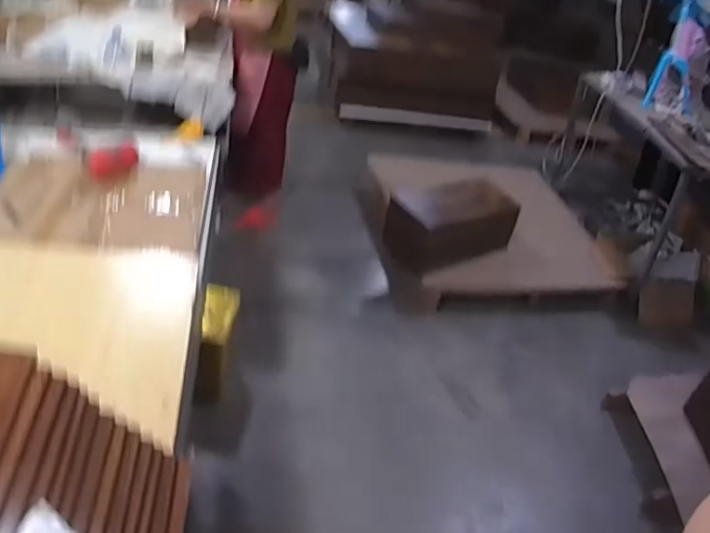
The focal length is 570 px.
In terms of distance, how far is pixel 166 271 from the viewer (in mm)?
995

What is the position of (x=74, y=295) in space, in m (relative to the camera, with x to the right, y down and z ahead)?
(-0.460, 0.054, 0.868)

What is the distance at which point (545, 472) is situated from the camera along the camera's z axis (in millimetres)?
1763

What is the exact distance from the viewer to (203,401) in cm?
172.3

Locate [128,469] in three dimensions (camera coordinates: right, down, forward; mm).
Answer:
(-246, 242, 598)

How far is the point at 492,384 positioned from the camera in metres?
2.060

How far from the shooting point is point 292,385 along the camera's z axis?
1.944 m

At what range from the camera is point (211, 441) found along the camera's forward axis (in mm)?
1672

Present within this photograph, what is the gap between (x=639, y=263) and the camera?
2611 millimetres

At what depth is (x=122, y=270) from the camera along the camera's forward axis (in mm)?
963

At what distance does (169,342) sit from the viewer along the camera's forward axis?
0.850 m
